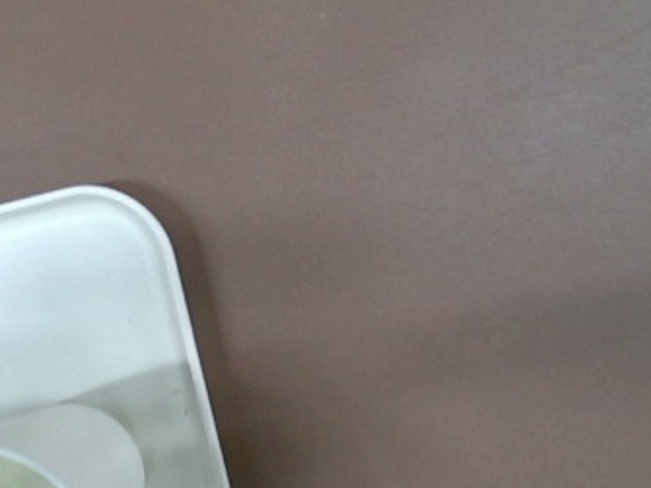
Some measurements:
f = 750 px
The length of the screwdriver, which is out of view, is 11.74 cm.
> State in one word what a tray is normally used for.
Carrying
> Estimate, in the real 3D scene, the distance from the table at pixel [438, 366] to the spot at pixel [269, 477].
78 millimeters
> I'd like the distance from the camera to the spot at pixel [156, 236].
275 millimeters
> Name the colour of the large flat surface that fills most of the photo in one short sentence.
The surface is brown.
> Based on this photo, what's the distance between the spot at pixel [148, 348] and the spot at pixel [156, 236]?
44 millimeters
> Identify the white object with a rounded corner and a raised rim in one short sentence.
It appears to be a tray.
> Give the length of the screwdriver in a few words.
11.74 cm
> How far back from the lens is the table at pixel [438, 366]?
284 millimeters
